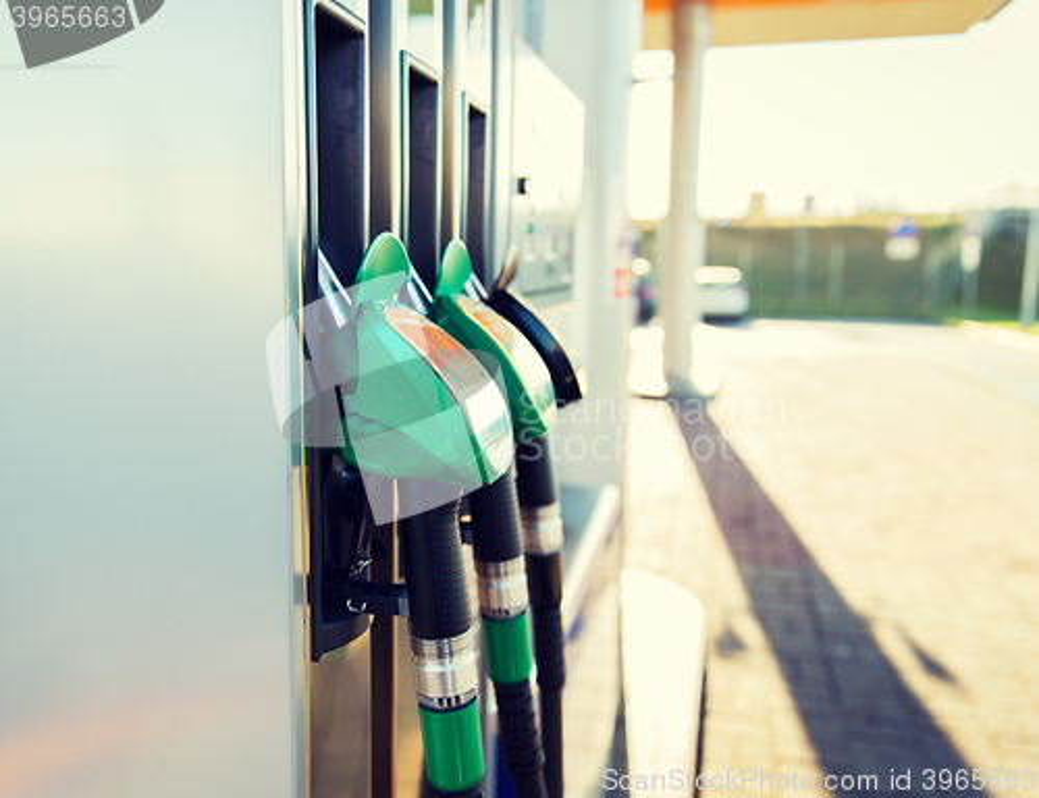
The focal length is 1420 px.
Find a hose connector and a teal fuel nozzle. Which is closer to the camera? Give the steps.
Hose connector: pixel (445, 672), depth ≈ 108.3 cm
Teal fuel nozzle: pixel (416, 389), depth ≈ 98.0 cm
Compare the depths: 98.0 < 108.3
Closer: teal fuel nozzle
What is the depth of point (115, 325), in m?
1.016
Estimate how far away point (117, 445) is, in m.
1.032
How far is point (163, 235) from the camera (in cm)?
99.5
